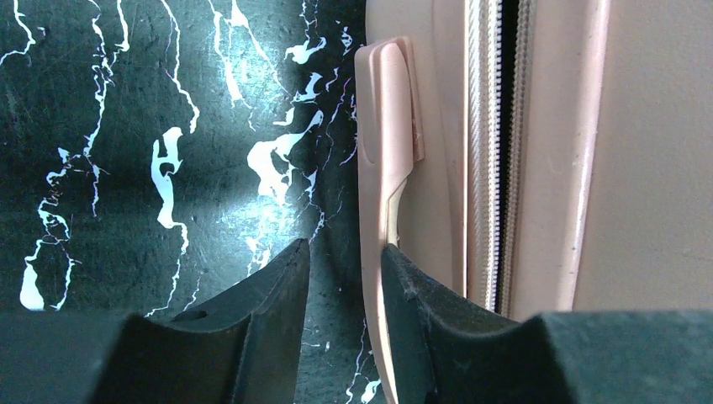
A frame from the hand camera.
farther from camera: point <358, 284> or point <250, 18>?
point <358, 284>
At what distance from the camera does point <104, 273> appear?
roughly 0.184 metres
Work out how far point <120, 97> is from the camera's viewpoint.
roughly 0.164 metres
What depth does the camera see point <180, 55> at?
roughly 0.168 metres
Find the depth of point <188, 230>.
roughly 0.193 metres
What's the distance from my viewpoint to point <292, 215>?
roughly 0.213 metres
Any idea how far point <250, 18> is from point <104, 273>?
roughly 0.147 metres
